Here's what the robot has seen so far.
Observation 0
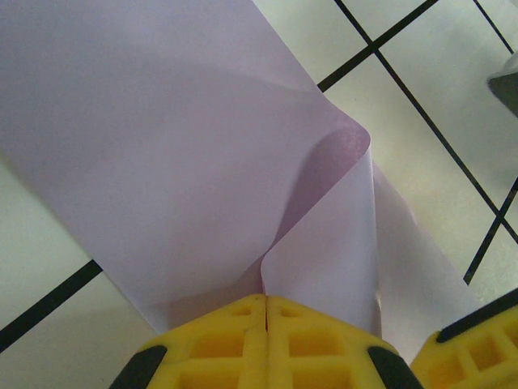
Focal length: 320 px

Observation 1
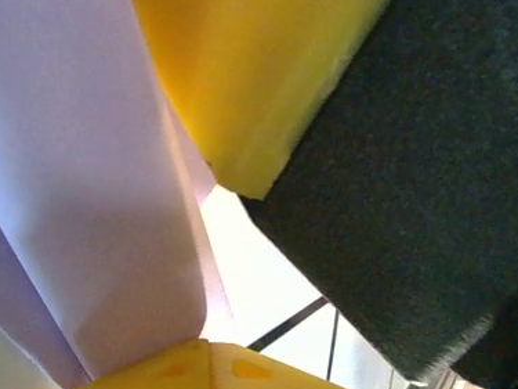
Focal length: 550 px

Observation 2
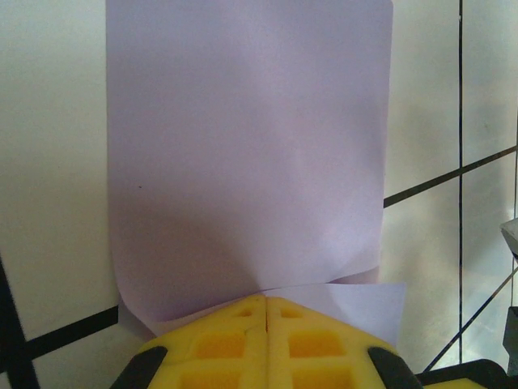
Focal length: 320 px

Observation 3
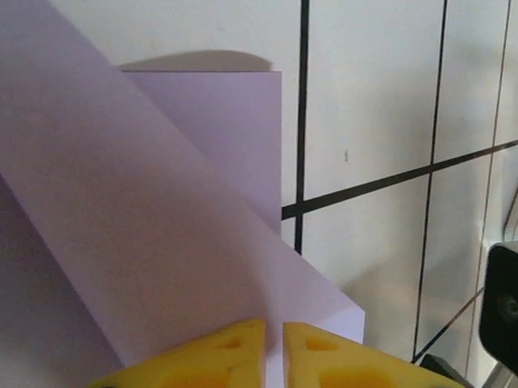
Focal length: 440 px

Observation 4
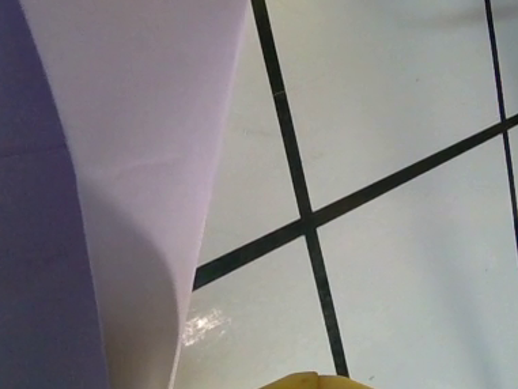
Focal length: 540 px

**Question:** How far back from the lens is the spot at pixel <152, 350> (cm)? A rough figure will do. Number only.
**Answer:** 10

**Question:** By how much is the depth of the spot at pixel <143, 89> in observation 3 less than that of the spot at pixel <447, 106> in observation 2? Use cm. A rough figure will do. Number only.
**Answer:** 7

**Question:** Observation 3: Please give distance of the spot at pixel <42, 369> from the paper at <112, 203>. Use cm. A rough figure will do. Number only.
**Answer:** 3

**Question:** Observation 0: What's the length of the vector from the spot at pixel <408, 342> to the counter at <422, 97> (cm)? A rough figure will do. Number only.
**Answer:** 11

